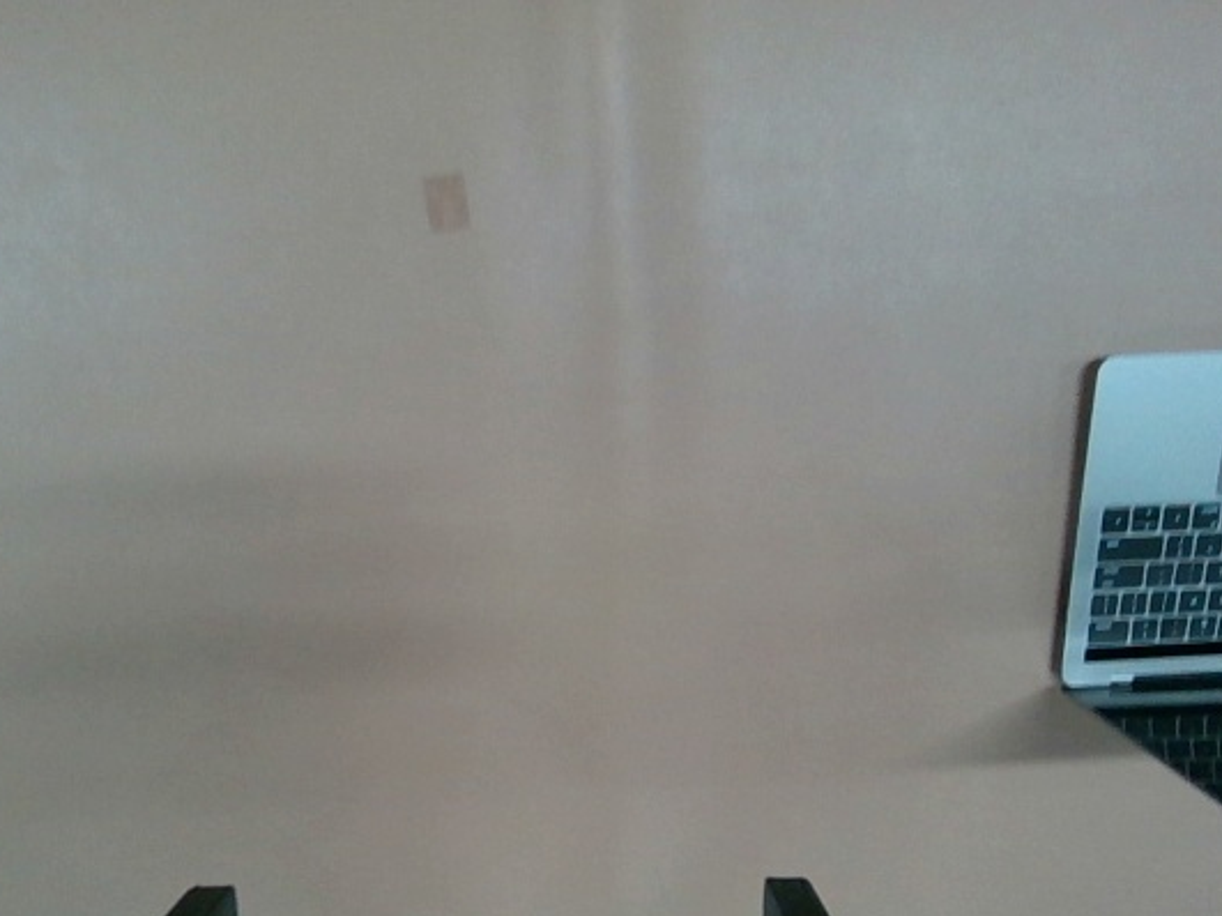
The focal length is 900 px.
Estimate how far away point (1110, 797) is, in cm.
60.7
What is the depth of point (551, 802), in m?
0.60
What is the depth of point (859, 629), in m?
0.57
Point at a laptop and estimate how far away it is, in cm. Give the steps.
Location: (1177, 588)
Opposite edges: (1174, 353), (1174, 767)
Size in pixels = 767 − 353 = 414 px
Real size ≈ 24.0 cm
Distance = focal length × real size / size in pixels = 900 × 24.0 / 414 = 52.2 cm
